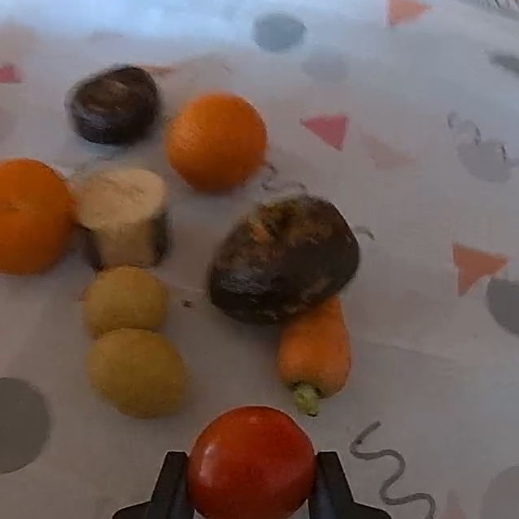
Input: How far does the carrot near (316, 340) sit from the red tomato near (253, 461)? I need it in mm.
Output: 49 mm.
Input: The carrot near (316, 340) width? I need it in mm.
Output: 23 mm.
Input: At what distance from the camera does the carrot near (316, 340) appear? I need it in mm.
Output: 143 mm.
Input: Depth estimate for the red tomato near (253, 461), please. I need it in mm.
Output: 106 mm.
